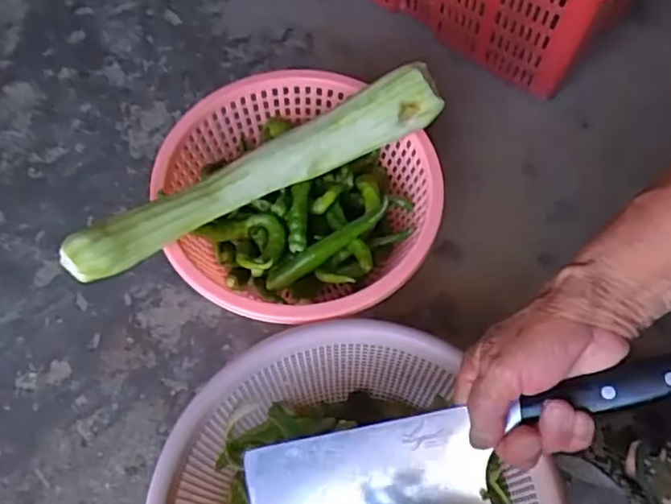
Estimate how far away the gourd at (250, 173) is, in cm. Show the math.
Endpoints: (66, 271), (435, 87)
True size: about 33.1 cm
Size in pixels = sqrt((435 - 66)^2 + (271 - 87)^2) = 412 px
Focal length: about 620 px
Depth = focal length * true size / size in pixels = 620 * 33.1 / 412 = 49.8 cm
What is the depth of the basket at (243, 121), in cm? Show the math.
Endpoints: (148, 193), (444, 193)
True size: about 27.0 cm
Size in pixels = 444 - 148 = 296 px
Depth = focal length * true size / size in pixels = 620 * 27.0 / 296 = 56.6 cm
